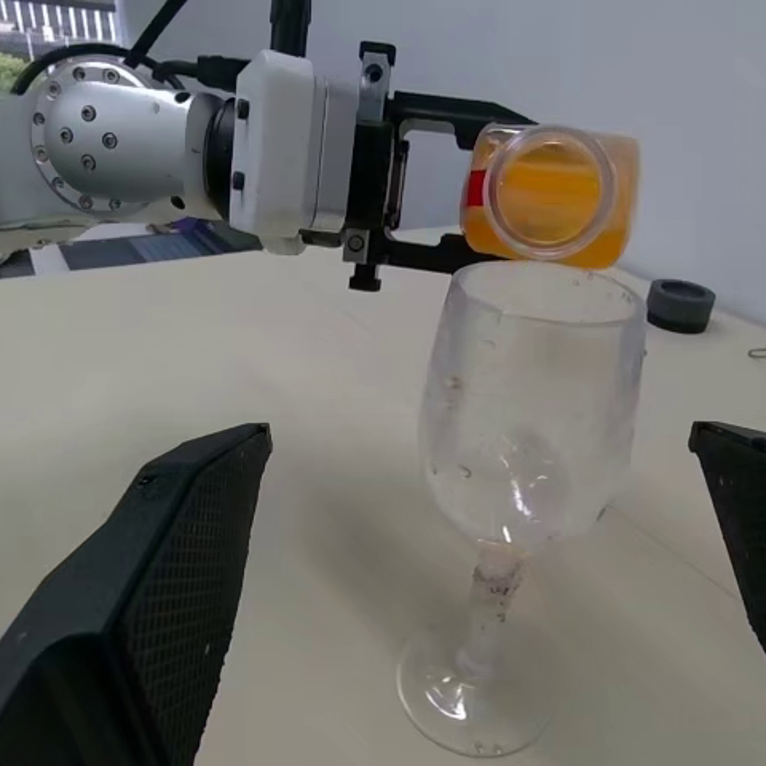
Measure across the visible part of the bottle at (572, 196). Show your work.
Physical span ≈ 5.2 cm
Opposite edges: (466, 182), (634, 205)
Apparent span = √((634 − 466)² + (205 − 182)²) = 170 px
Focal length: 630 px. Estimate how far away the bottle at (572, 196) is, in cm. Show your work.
Distance from the camera = focal length × physical span ÷ apparent span = 630 × 5.2 ÷ 170 = 19.3 cm
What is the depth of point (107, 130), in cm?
23.1
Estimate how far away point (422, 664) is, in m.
0.278
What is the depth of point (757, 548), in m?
0.085
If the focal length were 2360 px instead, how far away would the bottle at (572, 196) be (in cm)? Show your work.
Distance from the camera = focal length × physical span ÷ apparent span = 2360 × 5.2 ÷ 170 = 72.2 cm
